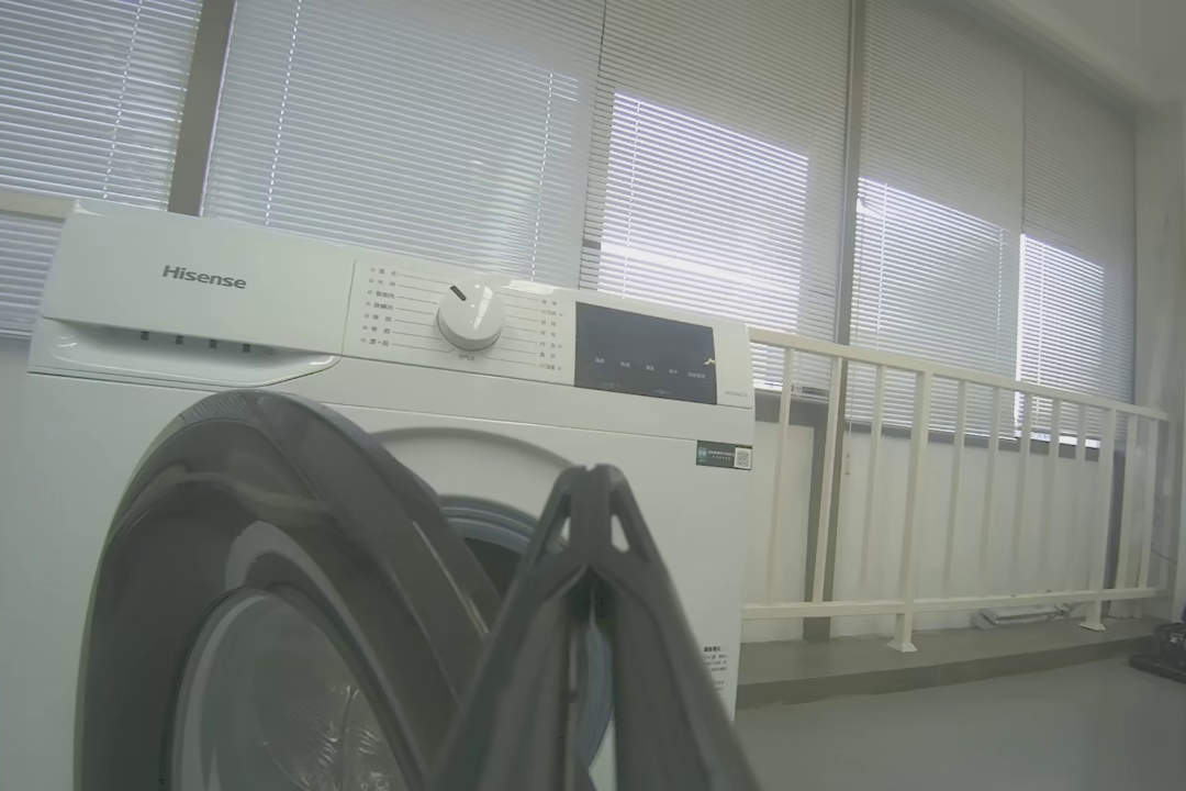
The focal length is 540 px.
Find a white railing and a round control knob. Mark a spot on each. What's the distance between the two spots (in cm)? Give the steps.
White railing: at (1028, 558), depth ≈ 165.7 cm
Round control knob: at (471, 311), depth ≈ 43.2 cm
Offset across the image ≈ 156.3 cm
Depth offset = 165.7 − 43.2 = 122.5 cm
Straight-line distance = √(offset across the image² + depth offset²) = √(156.3² + 122.5²) = 198.6 cm
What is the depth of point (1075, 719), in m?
1.279
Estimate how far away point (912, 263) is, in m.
1.567
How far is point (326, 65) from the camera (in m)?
1.077
